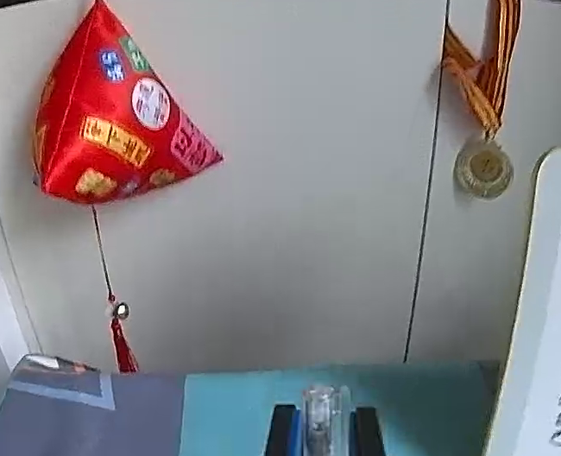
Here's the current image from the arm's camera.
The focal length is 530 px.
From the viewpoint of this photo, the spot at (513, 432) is 29.8 centimeters away.
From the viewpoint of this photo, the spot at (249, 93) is 52.8 centimeters away.
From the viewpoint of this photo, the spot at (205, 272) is 62.5 centimeters away.
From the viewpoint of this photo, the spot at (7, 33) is 49.2 centimeters away.
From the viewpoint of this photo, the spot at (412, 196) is 57.7 centimeters away.
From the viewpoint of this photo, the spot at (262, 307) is 64.6 centimeters away.
